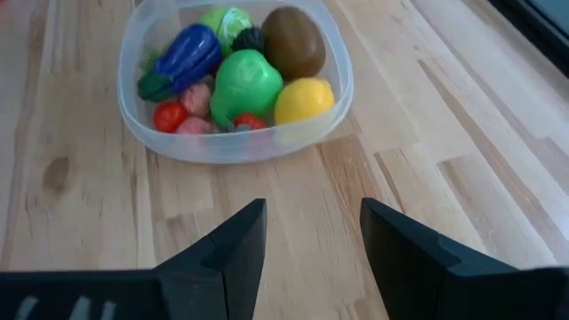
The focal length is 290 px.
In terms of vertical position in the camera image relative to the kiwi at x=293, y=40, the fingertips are further down.
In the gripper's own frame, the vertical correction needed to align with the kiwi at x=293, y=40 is 6.5 centimetres up.
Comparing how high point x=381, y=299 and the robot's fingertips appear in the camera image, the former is lower.
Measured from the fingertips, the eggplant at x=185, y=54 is 16.0 centimetres away.
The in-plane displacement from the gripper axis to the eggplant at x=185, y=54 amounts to 8.6 centimetres to the left and 5.5 centimetres up.
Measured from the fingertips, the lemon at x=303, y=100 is 11.4 centimetres away.
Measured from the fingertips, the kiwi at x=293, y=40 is 16.2 centimetres away.
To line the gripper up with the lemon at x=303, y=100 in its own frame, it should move 0.1 centimetres to the left and 2.4 centimetres up.
